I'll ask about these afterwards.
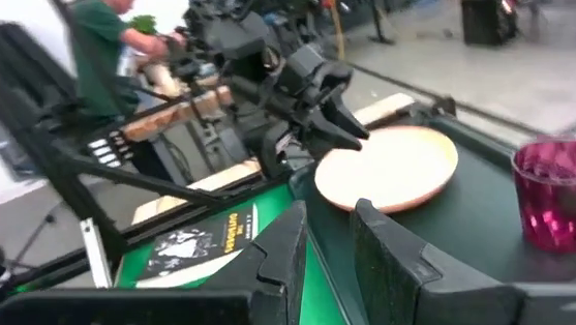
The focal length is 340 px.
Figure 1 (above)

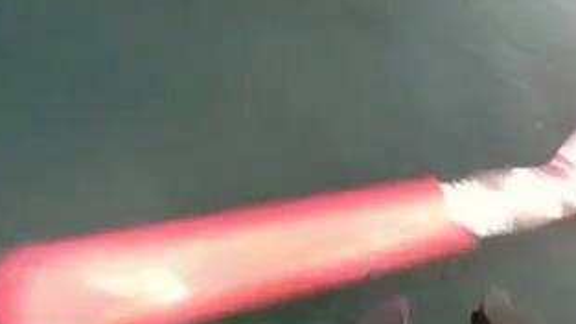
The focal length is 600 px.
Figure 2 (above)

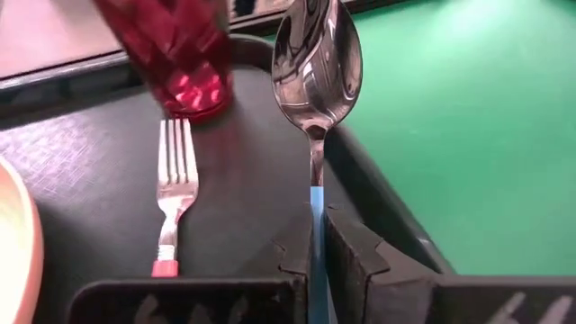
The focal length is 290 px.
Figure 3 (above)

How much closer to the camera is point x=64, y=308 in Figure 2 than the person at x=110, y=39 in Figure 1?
196 cm

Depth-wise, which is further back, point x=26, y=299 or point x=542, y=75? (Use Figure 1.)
point x=542, y=75

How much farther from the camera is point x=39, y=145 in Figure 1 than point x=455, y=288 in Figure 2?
47 cm

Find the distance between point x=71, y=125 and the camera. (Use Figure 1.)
194 cm

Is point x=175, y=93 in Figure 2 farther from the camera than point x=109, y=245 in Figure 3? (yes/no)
no

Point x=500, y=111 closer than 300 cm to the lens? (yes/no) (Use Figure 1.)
yes

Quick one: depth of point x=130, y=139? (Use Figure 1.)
178 cm

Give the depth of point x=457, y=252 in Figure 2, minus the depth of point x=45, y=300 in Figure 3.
-4 cm

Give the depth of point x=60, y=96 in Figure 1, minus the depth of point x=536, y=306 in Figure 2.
166 cm

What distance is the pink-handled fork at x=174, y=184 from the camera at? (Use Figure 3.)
22 cm

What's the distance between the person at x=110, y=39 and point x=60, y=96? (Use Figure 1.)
52 cm

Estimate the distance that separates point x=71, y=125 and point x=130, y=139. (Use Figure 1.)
44 cm

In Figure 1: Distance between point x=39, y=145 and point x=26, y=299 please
70 cm

